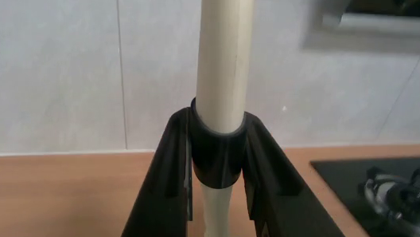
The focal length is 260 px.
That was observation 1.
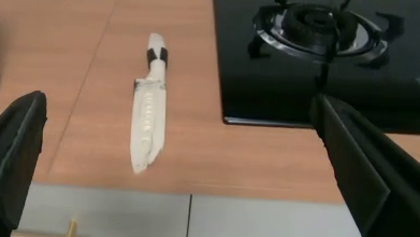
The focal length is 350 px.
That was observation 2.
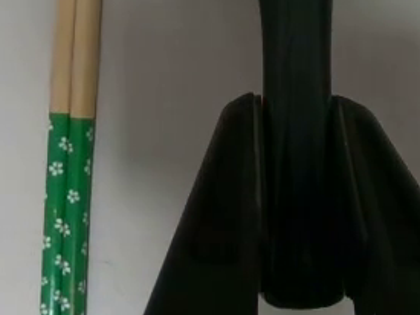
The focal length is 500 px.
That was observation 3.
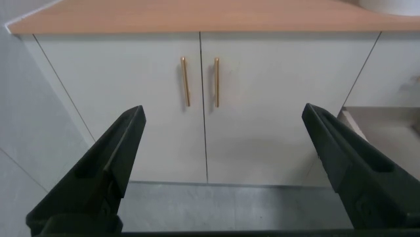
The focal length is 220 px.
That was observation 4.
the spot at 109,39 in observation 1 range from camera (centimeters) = 56.6
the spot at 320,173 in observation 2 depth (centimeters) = 39.0
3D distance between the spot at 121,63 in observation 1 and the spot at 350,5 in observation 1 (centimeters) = 51.5
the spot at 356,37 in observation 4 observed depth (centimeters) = 48.6
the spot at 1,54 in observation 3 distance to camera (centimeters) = 16.6
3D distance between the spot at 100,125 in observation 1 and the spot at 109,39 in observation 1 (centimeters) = 23.0
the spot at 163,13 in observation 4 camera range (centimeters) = 54.5
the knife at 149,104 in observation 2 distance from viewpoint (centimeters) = 42.0
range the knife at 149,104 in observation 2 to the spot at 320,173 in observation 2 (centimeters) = 20.4
